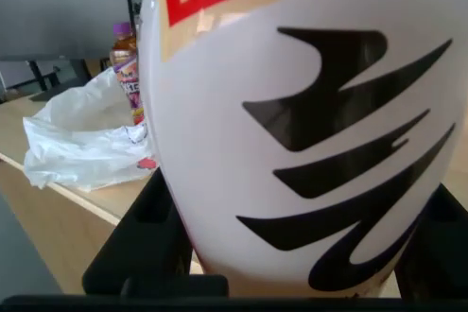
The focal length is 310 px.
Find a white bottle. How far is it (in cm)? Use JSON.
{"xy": [307, 65], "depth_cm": 5.0}
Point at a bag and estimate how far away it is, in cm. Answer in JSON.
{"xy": [89, 147], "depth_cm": 43.9}
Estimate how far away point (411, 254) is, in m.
0.081
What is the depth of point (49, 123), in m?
0.502
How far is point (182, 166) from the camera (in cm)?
6.5
